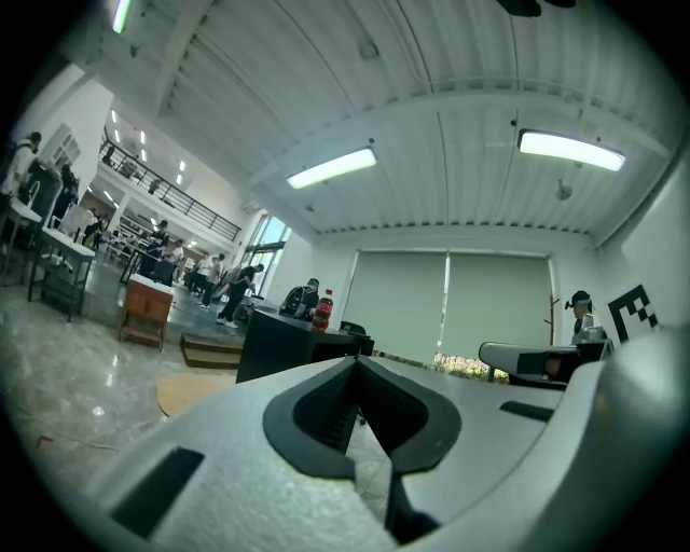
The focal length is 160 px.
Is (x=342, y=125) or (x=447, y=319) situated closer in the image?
(x=342, y=125)

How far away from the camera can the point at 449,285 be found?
2300mm

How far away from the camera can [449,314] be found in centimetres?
217.4

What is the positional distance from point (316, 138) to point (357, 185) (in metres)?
0.846

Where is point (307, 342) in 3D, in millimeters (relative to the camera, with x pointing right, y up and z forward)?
(-119, -194, 447)

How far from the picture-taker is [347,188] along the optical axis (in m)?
2.189

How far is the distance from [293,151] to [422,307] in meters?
2.793

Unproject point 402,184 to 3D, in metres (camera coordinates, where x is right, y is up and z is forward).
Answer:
(0.693, 1.172, 1.891)

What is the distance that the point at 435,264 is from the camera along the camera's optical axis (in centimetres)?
250.0

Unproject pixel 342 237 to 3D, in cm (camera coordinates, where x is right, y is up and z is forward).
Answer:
(-13.6, 79.0, 333.7)

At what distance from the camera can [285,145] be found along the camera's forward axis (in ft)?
5.314

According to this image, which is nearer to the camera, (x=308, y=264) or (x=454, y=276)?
(x=454, y=276)

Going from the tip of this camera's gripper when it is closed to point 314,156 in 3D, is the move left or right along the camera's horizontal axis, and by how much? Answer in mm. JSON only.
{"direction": "left", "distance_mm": 437}

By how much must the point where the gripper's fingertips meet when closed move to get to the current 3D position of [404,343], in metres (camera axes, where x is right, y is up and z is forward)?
(0.852, -0.991, 2.223)

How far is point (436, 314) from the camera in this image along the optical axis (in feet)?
7.419

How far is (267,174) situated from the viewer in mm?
1950

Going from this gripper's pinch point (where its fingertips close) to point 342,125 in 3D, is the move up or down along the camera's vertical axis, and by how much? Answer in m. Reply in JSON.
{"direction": "up", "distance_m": 1.529}

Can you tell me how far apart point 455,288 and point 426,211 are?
4.093 feet

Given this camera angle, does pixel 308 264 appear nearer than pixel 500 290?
No

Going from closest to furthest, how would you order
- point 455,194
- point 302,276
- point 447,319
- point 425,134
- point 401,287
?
point 425,134, point 455,194, point 447,319, point 401,287, point 302,276

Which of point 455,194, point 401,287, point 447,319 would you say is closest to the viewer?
point 455,194

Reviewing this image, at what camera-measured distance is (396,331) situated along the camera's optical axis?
245.3cm

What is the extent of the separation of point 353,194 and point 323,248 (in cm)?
147.6

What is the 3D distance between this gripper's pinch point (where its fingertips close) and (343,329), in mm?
1585

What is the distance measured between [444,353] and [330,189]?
2.946 m

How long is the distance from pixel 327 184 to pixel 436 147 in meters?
1.510

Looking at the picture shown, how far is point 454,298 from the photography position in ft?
7.237
